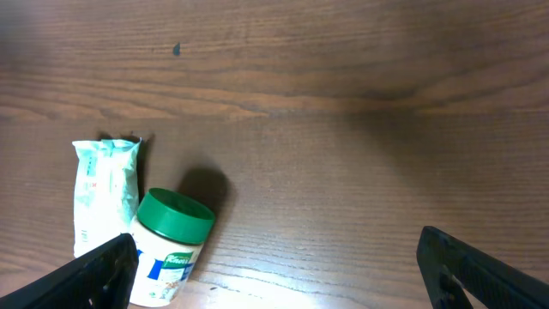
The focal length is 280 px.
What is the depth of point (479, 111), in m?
0.247
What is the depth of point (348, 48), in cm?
28.2
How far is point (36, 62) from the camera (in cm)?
37.1
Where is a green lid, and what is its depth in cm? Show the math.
Location: (177, 218)
Edge pixels: (141, 202), (210, 231)
Span in pixels = √((210 - 141)² + (231 - 202)²) = 75 px
Actual span ≈ 6.3 cm
Depth = focal length · actual span / span in pixels = 280 · 6.3 / 75 = 23.5 cm
